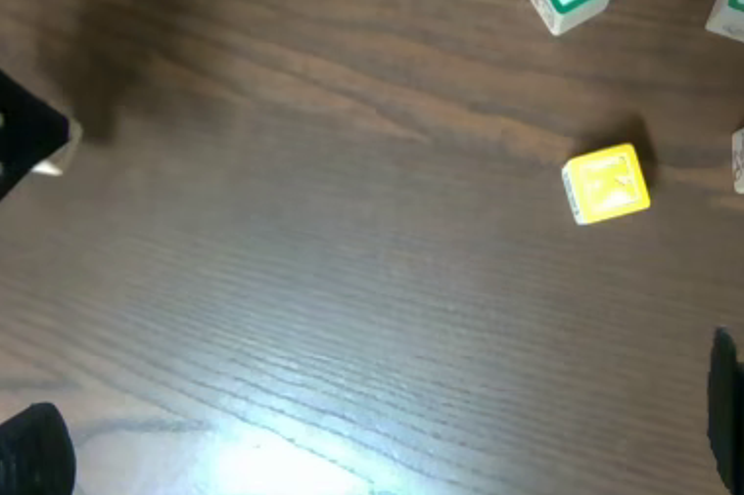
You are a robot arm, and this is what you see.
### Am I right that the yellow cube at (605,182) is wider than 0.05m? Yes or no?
no

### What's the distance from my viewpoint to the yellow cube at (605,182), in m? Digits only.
0.287

